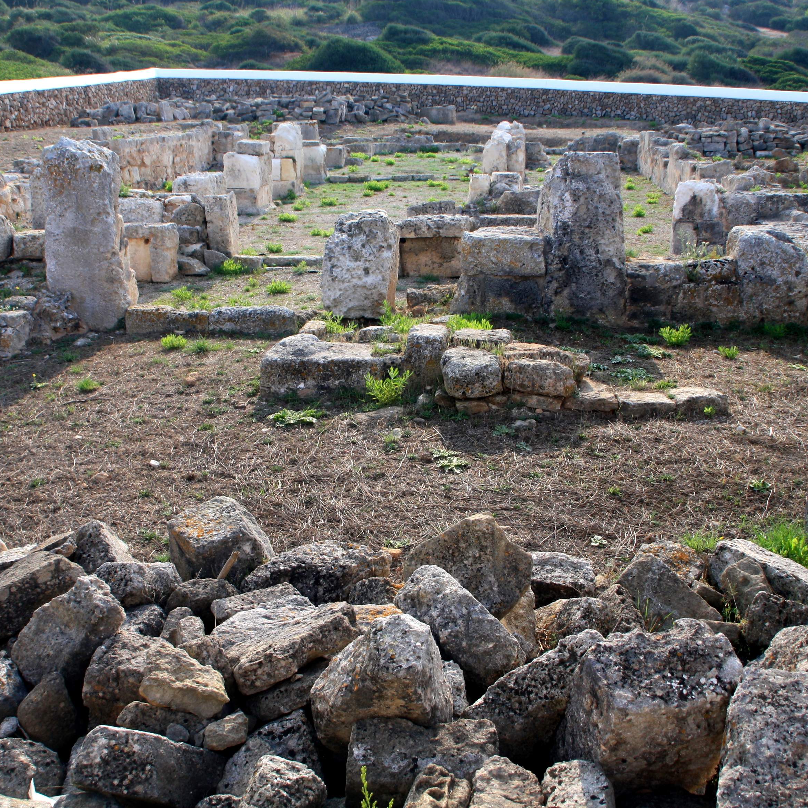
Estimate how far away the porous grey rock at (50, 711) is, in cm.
392.6
